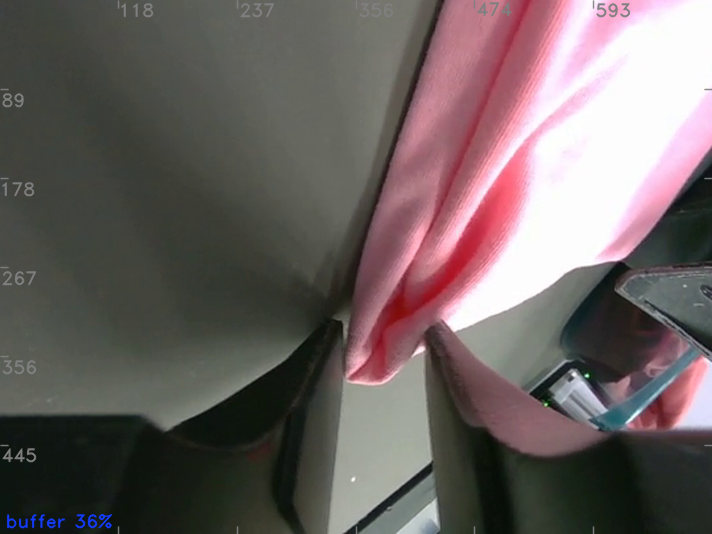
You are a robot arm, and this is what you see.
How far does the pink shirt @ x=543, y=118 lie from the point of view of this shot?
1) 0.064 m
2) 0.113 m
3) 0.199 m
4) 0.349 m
2)
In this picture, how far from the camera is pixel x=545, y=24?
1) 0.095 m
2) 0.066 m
1)
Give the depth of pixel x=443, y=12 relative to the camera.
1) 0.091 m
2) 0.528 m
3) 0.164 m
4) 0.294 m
1)
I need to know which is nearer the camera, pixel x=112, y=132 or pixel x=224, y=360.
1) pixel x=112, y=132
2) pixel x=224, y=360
1)
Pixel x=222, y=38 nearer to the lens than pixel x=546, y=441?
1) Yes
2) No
2)
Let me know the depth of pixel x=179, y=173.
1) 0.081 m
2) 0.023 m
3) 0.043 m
1)
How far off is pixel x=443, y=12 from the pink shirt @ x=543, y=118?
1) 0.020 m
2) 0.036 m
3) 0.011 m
2)
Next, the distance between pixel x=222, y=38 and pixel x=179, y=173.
0.022 m.
